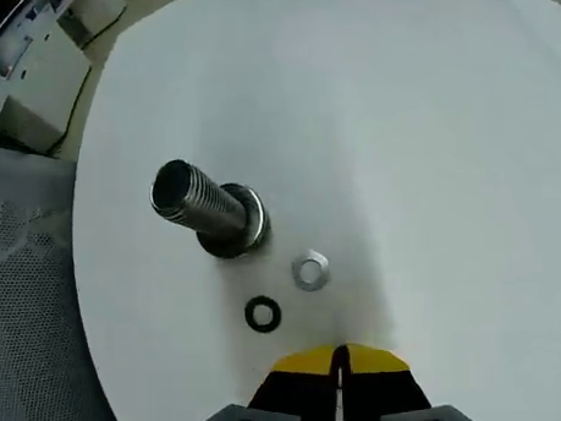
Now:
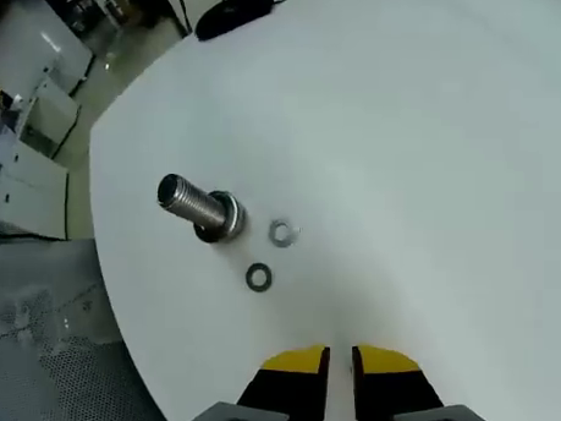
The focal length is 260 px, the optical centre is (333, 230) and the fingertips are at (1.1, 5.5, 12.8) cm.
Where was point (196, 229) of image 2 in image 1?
[199, 236]
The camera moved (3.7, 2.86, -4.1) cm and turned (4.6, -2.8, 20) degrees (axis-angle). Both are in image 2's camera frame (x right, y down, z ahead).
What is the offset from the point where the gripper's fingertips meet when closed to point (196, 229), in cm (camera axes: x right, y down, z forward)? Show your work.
Same point in image 1: (199, 236)
Lens distortion: large, but it has little effect on this depth
Corrected for the turn = (199, 236) rotated by (-4.6, 2.8, -20) degrees = (226, 299)
Parallax in y = 299 − 229 = 70 px
Pixels from centre = 299 − 230 = 69 px
Depth = (focal length × move down − pixels from centre × move ahead) ÷ parallax = (260 × 2.86 − 69 × (-4.1)) ÷ 70 = (743.6 − (-282.9)) ÷ 70 = 1026.5 ÷ 70 = 14.7 cm
Right of the camera ≈ -8.7 cm
Down from the camera ≈ -0.1 cm
Offset = (right, down, depth) − fingertips = (-8.7, -0.1, 14.7) − (1.1, 5.5, 12.8) = (-9.8, -5.6, 1.9) cm
Would closing now pinch that exact spot? no
